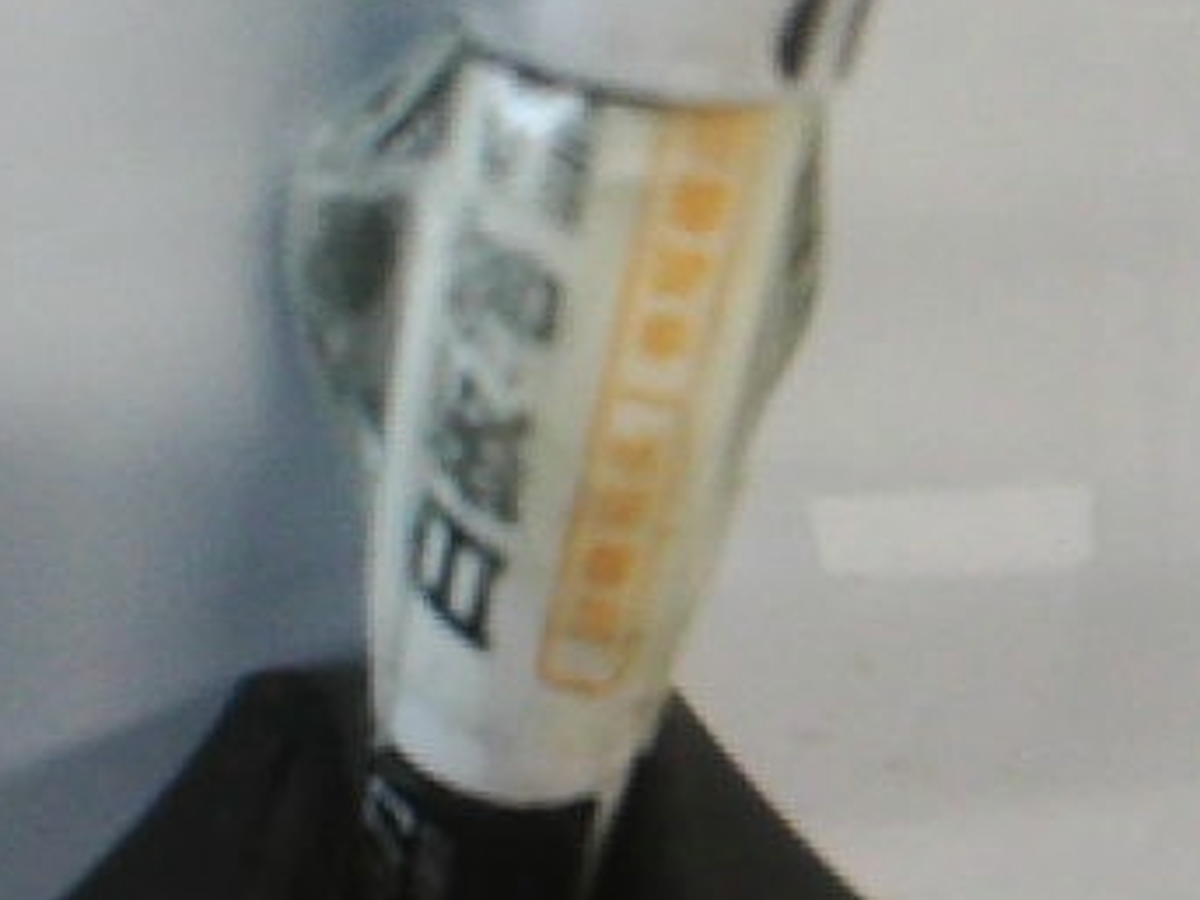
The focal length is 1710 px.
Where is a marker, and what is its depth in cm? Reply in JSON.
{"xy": [558, 236], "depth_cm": 7.7}
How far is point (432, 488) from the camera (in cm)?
8.5
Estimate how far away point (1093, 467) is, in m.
0.118
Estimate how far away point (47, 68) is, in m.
0.097
